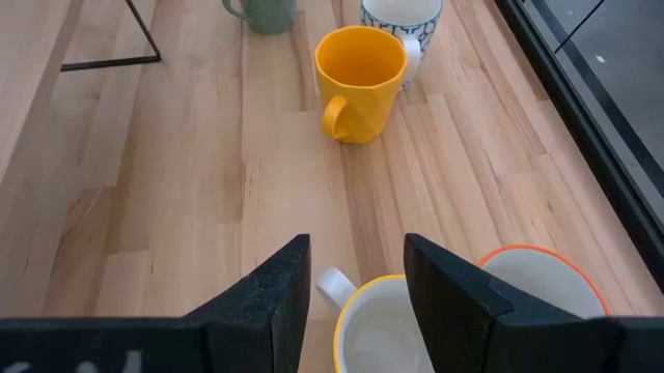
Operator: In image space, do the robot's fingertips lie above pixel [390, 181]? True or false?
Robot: False.
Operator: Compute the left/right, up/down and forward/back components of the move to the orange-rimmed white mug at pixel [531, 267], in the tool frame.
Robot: The gripper should go 4.9 in right, 3.0 in down and 3.9 in forward.
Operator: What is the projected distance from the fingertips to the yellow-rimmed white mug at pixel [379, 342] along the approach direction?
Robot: Something like 4.0 in.
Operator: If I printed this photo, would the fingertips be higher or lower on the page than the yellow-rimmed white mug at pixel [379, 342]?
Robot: In the photo, the fingertips appear higher than the yellow-rimmed white mug at pixel [379, 342].
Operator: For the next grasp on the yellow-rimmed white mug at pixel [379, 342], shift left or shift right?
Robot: Right, no doubt.
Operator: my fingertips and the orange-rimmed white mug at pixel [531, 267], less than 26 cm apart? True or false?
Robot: True.
